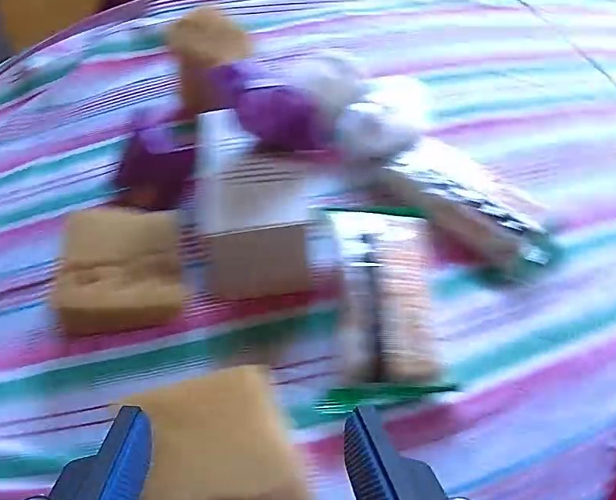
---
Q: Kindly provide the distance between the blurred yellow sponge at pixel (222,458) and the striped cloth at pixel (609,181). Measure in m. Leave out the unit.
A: 0.305
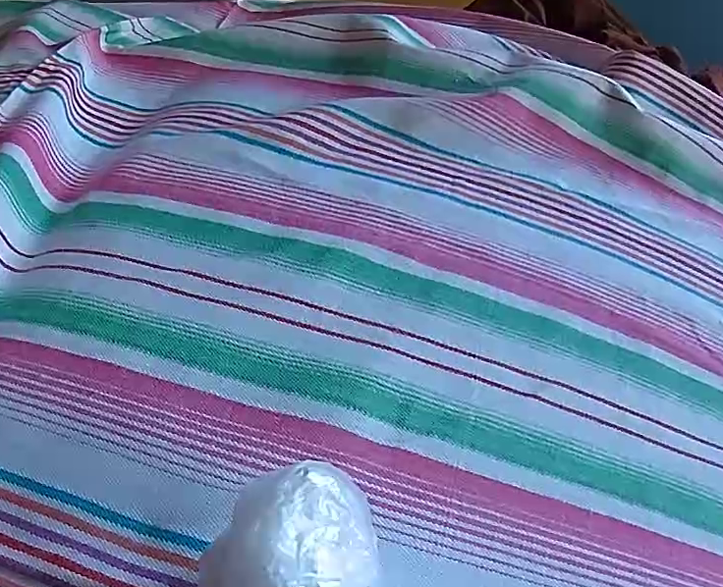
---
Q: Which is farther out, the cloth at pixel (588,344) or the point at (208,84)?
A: point at (208,84)
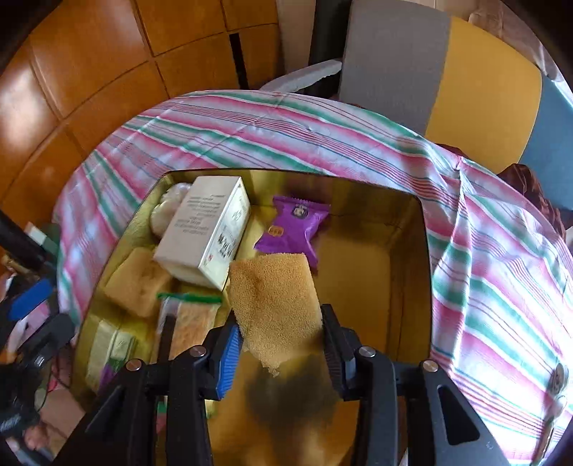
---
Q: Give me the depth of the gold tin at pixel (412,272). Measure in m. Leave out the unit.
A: 0.158
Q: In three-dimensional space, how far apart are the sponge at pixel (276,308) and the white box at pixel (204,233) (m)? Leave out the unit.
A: 0.101
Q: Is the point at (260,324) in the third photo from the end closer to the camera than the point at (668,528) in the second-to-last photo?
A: No.
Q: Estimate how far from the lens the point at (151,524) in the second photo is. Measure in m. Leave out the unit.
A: 0.124
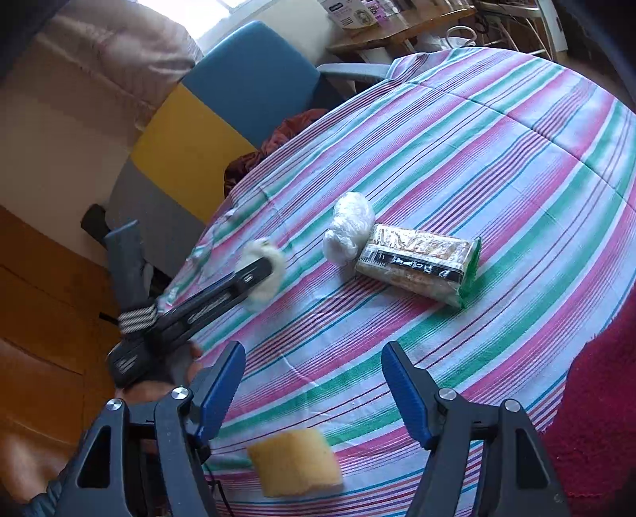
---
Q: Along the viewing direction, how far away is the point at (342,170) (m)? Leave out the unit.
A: 0.309
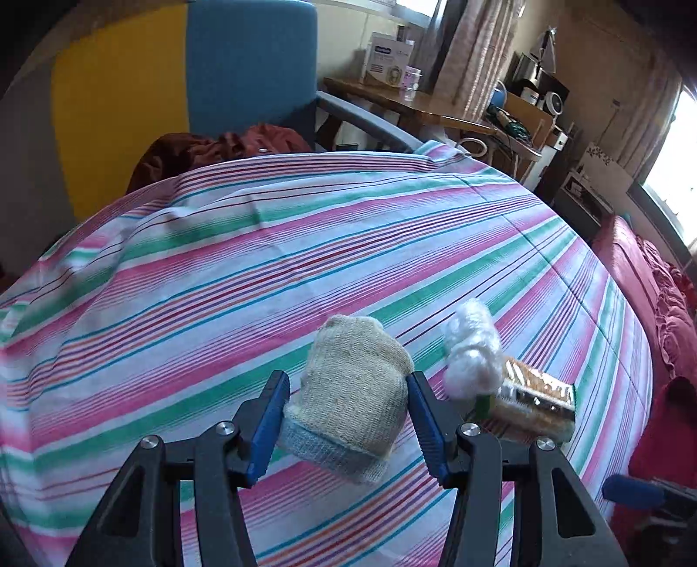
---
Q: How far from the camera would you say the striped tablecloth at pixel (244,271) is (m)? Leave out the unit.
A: 0.198
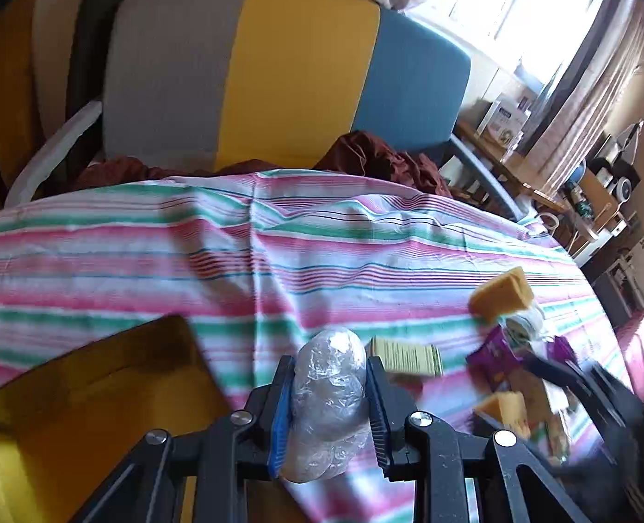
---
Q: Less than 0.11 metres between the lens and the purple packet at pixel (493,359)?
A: No.
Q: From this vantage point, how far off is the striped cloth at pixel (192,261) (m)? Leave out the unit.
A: 0.269
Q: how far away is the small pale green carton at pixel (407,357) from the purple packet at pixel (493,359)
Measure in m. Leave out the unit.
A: 0.127
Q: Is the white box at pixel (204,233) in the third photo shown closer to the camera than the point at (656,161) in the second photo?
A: Yes.
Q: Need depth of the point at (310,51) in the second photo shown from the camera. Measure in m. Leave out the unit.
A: 0.285
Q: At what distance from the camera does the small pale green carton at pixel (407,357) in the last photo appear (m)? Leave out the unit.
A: 0.229
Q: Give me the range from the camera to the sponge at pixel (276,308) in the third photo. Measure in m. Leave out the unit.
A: 0.097
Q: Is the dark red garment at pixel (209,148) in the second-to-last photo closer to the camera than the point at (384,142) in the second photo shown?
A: No.
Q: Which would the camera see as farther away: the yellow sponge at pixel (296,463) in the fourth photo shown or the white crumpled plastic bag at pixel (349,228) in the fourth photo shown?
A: white crumpled plastic bag
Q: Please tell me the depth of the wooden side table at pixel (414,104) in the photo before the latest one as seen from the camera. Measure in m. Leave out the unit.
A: 0.649
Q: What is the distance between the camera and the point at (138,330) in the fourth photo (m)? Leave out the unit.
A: 0.136
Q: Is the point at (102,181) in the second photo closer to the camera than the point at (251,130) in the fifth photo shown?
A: Yes.
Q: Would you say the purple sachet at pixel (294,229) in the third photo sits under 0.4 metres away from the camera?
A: Yes.
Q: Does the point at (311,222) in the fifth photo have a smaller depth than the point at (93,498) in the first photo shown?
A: No.
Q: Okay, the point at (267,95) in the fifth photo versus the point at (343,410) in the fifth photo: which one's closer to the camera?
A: point at (343,410) in the fifth photo
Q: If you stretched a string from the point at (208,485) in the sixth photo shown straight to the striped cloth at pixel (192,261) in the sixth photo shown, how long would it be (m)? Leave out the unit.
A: 0.253
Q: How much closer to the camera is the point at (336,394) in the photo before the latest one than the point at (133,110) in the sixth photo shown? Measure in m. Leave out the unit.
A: 0.486
